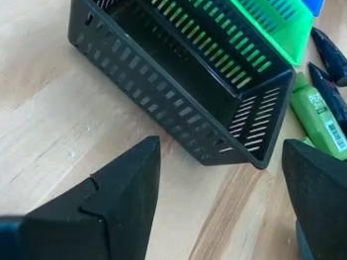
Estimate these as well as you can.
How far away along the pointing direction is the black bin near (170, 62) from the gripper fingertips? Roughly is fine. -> Roughly 17 centimeters
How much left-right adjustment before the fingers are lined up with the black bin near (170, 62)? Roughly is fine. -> Left 3 centimeters
